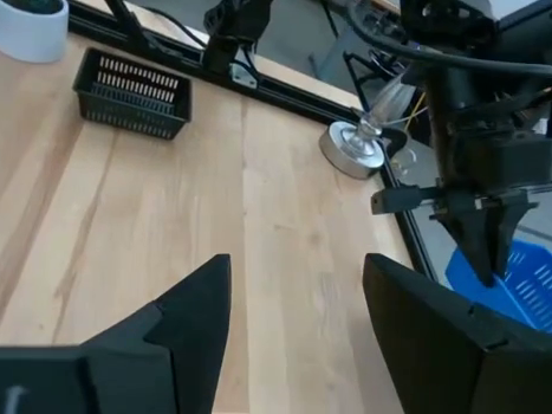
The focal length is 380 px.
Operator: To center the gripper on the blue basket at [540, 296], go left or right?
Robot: right
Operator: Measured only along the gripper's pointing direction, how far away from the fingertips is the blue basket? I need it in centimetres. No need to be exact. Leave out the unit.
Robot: 25
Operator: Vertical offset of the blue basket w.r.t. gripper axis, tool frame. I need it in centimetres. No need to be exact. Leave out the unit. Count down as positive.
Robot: 18
